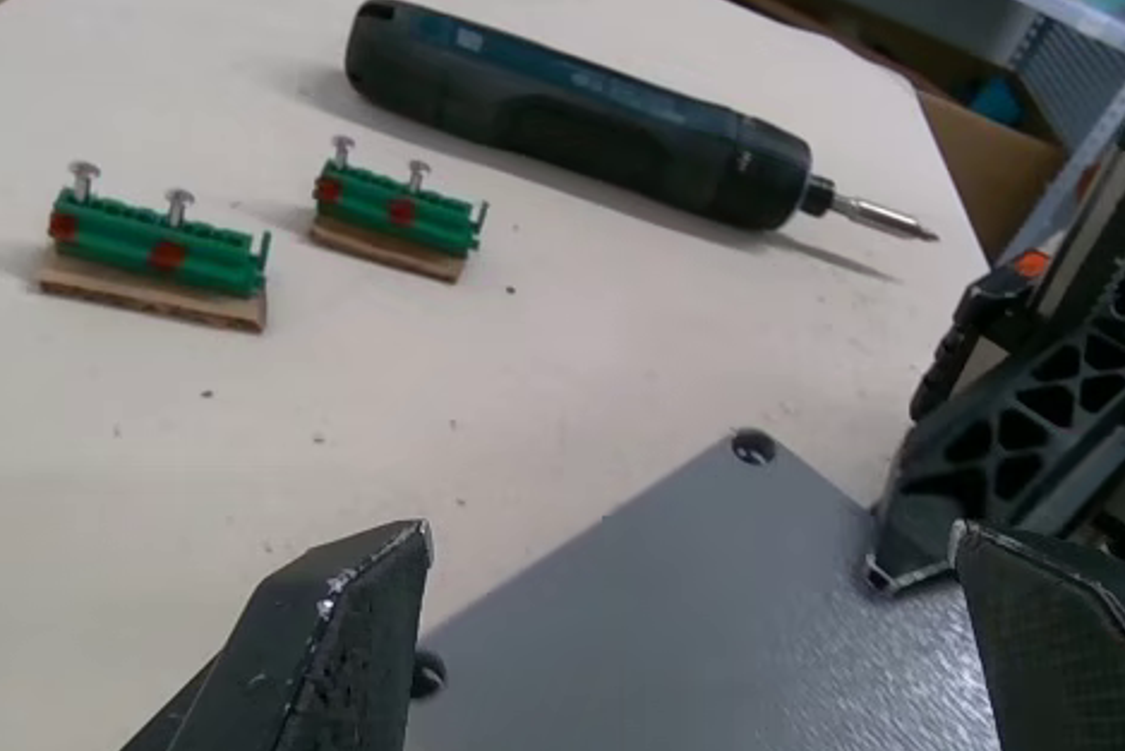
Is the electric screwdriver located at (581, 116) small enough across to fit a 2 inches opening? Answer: yes
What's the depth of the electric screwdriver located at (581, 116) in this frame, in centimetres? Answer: around 33 centimetres
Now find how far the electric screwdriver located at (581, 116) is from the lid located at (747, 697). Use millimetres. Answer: around 256 millimetres
